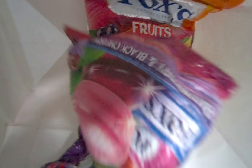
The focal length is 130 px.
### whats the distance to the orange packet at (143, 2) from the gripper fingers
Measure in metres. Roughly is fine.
about 0.13 metres

